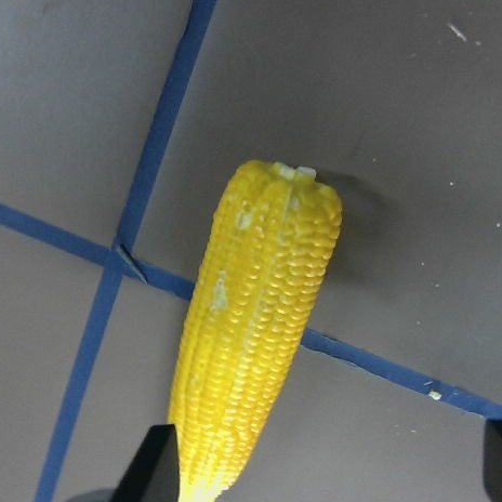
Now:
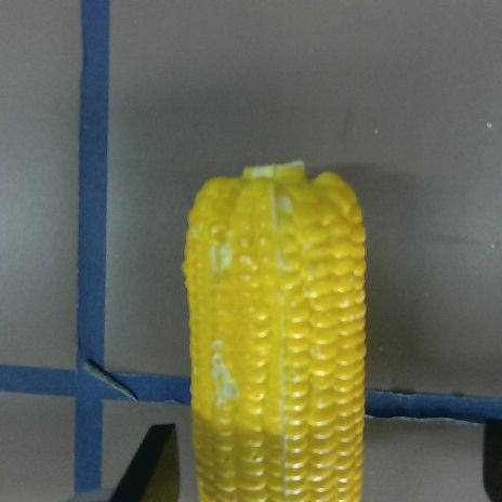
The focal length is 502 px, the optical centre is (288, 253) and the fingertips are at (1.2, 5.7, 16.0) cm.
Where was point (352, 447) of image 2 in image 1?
[285, 360]
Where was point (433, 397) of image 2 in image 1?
[347, 347]
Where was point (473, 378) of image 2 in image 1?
[378, 343]
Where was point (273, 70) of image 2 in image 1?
[317, 87]
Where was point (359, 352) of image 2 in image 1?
[309, 305]
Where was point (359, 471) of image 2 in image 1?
[284, 376]
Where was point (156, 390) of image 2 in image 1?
[163, 281]
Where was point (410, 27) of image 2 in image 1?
[423, 96]
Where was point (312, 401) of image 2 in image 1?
[270, 326]
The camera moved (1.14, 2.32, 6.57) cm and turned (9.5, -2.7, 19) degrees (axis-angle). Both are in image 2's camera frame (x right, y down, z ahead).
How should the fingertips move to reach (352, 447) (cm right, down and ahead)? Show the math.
Match in image 1: (285, 360)
Lens distortion: small
Without the rotation = (285, 360) rotated by (-9.5, 2.7, -19) degrees = (360, 441)
Disparity in x = 360 − 352 = 8 px, too small to triangulate
Estimated depth ≈ 14.0 cm
Right of the camera = (x − centre x) × depth ÷ focal length = (352 − 288) × 14.0 ÷ 502 = 1.8 cm
Down from the camera = (y − centre y) × depth ÷ focal length = (447 − 253) × 14.0 ÷ 502 = 5.4 cm
Offset = (right, down, depth) − fingertips = (1.8, 5.4, 14.0) − (1.2, 5.7, 16.0) = (0.6, -0.3, -2.0) cm
Would the fingertips close on that exact spot? yes
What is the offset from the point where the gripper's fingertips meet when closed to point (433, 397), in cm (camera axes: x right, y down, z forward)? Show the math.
Match in image 1: (347, 347)
Lens distortion: small
Without the rotation = (347, 347) rotated by (-9.5, 2.7, -19) degrees = (417, 406)
Disparity in x = 417 − 433 = -16 px
Pixels from centre = 417 − 288 = 129 px
Depth = (focal length × move right − pixels from centre × move ahead) ÷ disparity = (502 × 1.14 − 129 × 6.57) ÷ (-16) = (572.28 − 847.53) ÷ (-16) = -275.25 ÷ (-16) = 17.2 cm
Right of the camera = (x − centre x) × depth ÷ focal length = (433 − 288) × 17.2 ÷ 502 = 5.0 cm
Down from the camera = (y − centre y) × depth ÷ focal length = (397 − 253) × 17.2 ÷ 502 = 4.9 cm
Offset = (right, down, depth) − fingertips = (5.0, 4.9, 17.2) − (1.2, 5.7, 16.0) = (3.8, -0.8, 1.2) cm
Would the fingertips close on that exact spot? maybe
